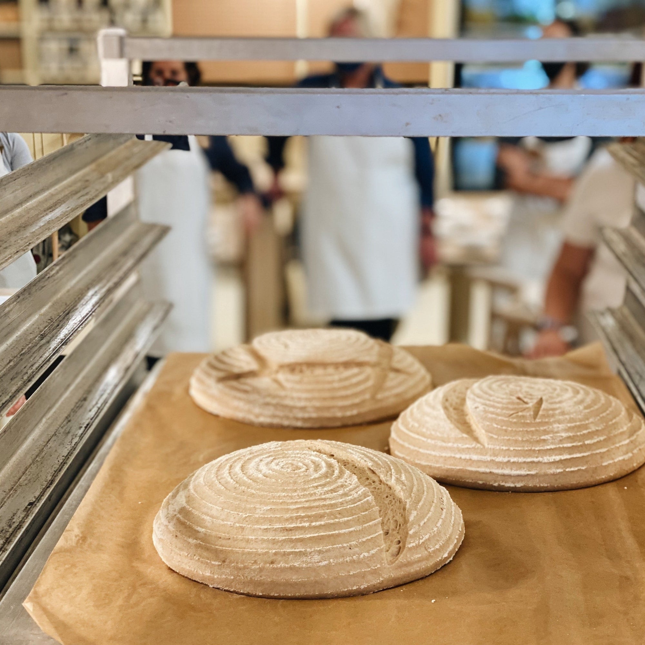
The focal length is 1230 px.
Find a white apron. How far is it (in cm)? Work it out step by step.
Pixel: (179, 248)
Edge pixels: (173, 151), (185, 351)
Size in the image = √((185 - 173)² + (351 - 151)²) = 200 px
Actual size ≈ 79.6 cm
Distance from the camera = focal length · actual size / size in the image = 1230 · 79.6 / 200 = 489.5 cm
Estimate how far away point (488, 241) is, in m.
5.763
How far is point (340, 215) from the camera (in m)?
5.008
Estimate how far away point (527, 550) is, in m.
2.765
